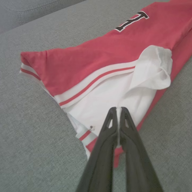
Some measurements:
The depth of the garment located at 97,61 is 7.0 inches.
Point 68,43 sits 9.2 inches from the camera.
Point 137,109 appears at a camera distance of 4.2 inches.
